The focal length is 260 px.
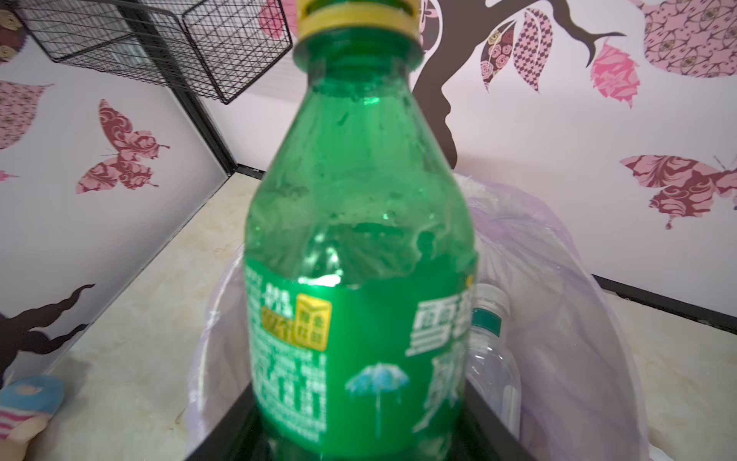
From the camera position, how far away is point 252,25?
1.295ft

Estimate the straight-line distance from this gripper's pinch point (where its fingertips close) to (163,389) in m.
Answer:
0.523

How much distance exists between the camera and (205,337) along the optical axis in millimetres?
176

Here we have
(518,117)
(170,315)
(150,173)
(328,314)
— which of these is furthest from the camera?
(150,173)

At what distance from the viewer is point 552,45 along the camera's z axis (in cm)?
29.7

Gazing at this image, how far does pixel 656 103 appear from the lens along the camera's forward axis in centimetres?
29.7

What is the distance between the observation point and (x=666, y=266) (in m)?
0.423

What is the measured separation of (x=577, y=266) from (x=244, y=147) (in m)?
0.717

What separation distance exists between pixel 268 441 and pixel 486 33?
1.321 feet

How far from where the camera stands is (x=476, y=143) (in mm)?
419

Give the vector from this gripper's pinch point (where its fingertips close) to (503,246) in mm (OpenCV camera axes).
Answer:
(128, -30, 135)

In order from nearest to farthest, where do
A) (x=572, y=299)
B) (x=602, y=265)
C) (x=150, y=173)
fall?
(x=572, y=299)
(x=602, y=265)
(x=150, y=173)

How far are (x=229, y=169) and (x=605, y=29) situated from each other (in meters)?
0.798

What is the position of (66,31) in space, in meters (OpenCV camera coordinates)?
(-0.446, -0.270, 0.391)

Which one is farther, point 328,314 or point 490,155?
point 490,155

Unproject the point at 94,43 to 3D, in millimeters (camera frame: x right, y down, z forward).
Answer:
(-425, -265, 412)

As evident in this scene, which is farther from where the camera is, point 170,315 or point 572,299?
point 170,315

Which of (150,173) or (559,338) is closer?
(559,338)

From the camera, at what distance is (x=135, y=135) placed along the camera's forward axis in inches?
21.59

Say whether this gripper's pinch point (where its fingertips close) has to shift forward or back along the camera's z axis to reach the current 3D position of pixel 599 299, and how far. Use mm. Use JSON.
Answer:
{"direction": "forward", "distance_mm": 71}

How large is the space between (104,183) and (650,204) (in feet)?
3.141

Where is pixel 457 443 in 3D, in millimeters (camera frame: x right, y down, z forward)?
(24, 50, 63)

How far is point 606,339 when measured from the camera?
0.160m

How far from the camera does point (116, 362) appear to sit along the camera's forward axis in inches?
18.52

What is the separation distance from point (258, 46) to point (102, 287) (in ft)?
1.955

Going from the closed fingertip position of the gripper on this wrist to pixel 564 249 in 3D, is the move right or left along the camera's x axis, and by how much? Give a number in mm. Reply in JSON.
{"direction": "right", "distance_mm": 144}

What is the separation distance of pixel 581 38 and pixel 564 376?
1.056 ft
